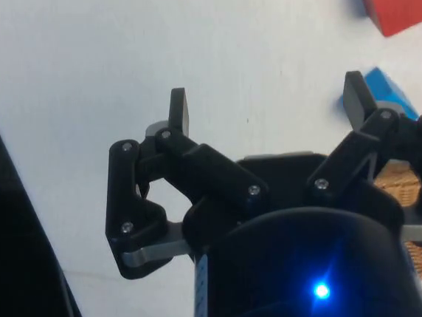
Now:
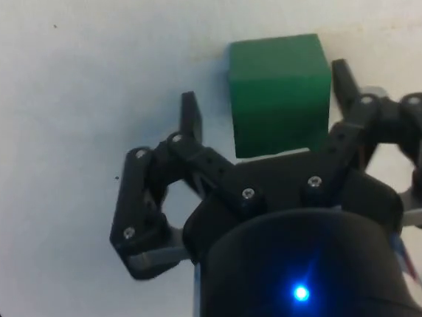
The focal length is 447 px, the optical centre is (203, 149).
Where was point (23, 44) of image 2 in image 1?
out of view
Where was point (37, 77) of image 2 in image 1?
out of view
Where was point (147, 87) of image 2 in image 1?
out of view
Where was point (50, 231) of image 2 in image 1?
[54, 37]
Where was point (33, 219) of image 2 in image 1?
[42, 23]
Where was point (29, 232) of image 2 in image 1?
[37, 36]
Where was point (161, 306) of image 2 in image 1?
[136, 118]
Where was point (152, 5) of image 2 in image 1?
out of view
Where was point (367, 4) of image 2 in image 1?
out of view
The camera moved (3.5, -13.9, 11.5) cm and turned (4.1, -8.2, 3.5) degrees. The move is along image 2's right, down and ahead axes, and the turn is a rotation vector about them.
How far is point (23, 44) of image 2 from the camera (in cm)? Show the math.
Same point in image 1: out of view, so can't triangulate
Depth ≈ 27.3 cm
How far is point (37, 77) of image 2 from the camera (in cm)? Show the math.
Same point in image 1: out of view, so can't triangulate
Depth ≈ 28.5 cm
